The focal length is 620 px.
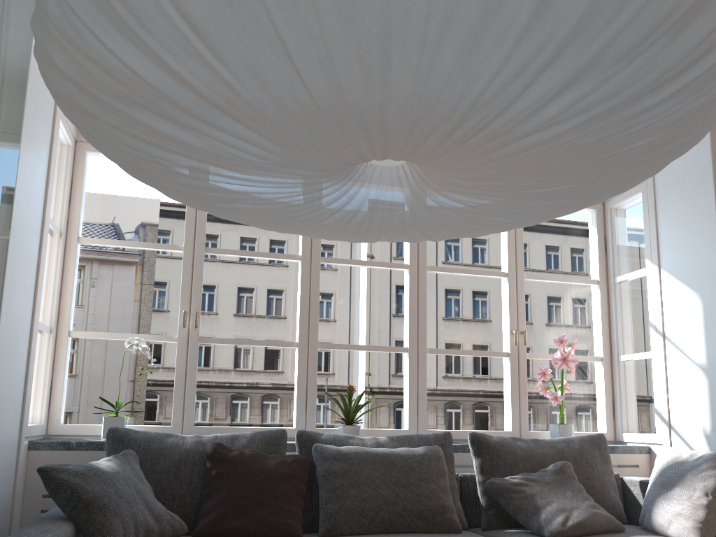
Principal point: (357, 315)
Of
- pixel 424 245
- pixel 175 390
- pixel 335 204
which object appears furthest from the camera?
pixel 424 245

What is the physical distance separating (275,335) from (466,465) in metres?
55.4

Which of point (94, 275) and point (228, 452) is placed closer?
point (228, 452)

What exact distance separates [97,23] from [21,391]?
2.26 metres

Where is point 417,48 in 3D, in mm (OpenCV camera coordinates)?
(87, -391, 907)

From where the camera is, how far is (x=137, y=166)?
1.39 metres

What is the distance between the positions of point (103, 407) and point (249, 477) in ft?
193

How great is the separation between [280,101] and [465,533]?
7.68ft

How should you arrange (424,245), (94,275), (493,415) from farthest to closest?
(94,275) > (493,415) > (424,245)

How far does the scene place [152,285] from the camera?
191ft

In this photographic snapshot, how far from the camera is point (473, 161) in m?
1.23

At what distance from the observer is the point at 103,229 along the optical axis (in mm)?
58265

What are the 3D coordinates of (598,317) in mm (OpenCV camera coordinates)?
(6704, 58, 17260)

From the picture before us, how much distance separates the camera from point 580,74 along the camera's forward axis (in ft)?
3.20

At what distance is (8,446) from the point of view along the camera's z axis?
2.63 metres

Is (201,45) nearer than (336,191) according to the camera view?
Yes

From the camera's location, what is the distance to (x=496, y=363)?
52246 millimetres

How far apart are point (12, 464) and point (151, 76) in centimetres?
229

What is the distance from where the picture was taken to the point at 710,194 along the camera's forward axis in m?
3.44

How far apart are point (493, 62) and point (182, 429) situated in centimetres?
295

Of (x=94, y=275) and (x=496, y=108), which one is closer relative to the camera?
(x=496, y=108)

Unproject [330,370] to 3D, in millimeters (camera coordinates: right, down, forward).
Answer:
(-2564, 5128, 57402)

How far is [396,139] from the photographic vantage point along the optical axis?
1.14 m
